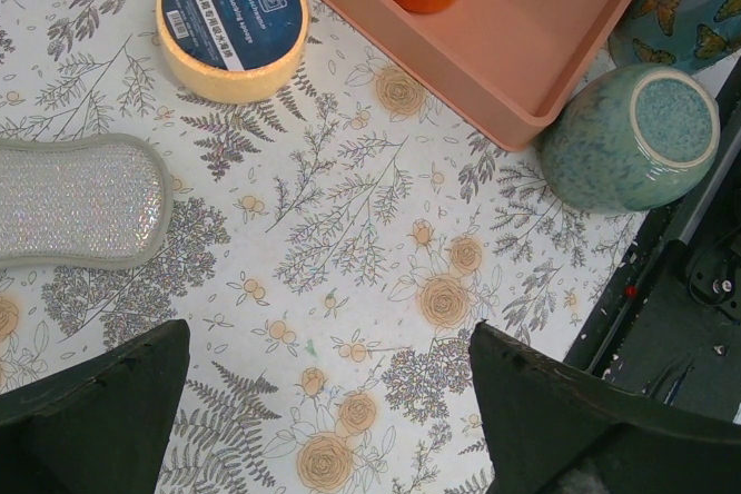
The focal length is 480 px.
Operator: As seen from the camera, a string stretched from the gripper to the mug @ (x=682, y=33) would run in which direction, right or left?
Options: left | right
Robot: right
Operator: Would nudging the camera leftward bring the pink tray @ (x=499, y=55) closer to the middle of the view?
Options: no | yes
Robot: no
